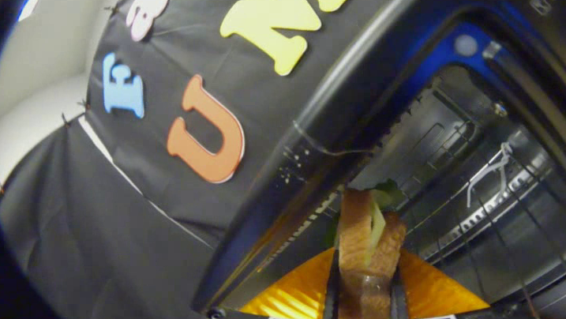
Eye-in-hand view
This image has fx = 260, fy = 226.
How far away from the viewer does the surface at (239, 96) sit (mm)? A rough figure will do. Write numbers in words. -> six hundred sixty-five millimetres
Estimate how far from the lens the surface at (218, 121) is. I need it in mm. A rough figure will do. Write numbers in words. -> seven hundred twenty-three millimetres
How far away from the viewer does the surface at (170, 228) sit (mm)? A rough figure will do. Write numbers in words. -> nine hundred twenty millimetres
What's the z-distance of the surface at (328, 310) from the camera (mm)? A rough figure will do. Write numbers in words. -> seventy-nine millimetres
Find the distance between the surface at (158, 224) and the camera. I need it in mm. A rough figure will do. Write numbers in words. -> nine hundred nine millimetres
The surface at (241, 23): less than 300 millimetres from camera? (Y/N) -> N
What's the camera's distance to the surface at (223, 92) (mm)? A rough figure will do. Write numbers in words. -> six hundred eighty-five millimetres
